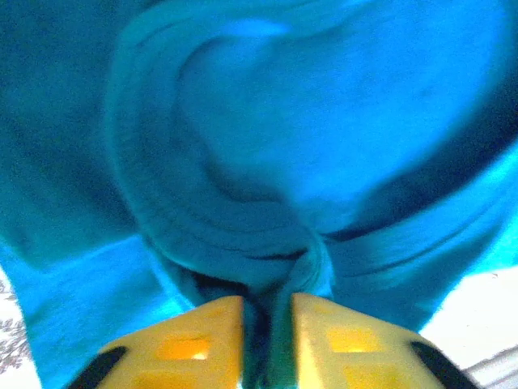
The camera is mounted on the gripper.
* **the t-shirt located at 307,146 left/right of gripper:** right
